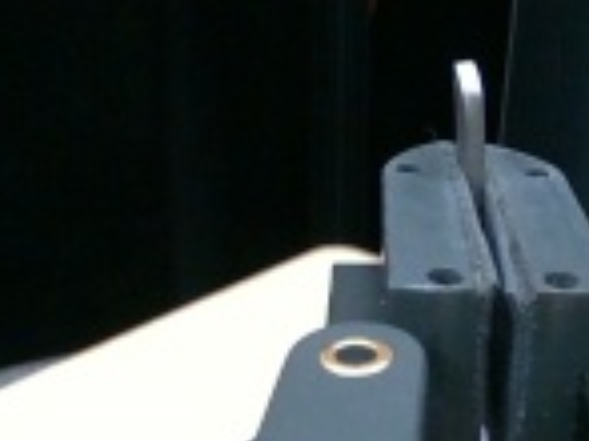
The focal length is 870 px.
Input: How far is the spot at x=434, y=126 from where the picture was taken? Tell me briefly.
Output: The range from the camera to the spot at x=434, y=126 is 1517 mm.
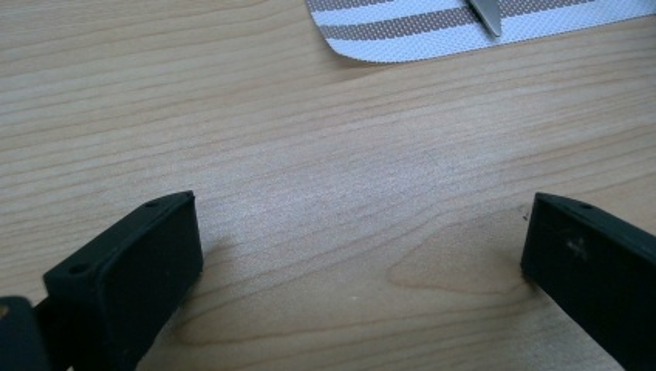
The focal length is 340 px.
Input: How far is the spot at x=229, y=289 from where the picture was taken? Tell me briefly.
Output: The range from the camera to the spot at x=229, y=289 is 94 mm.
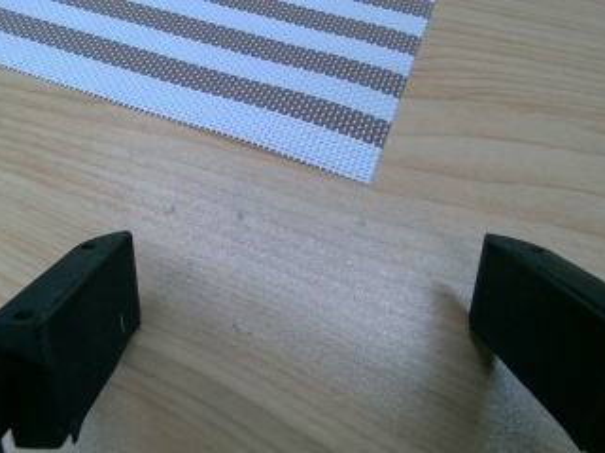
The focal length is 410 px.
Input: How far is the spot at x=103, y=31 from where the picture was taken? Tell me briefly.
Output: The range from the camera to the spot at x=103, y=31 is 148 mm.
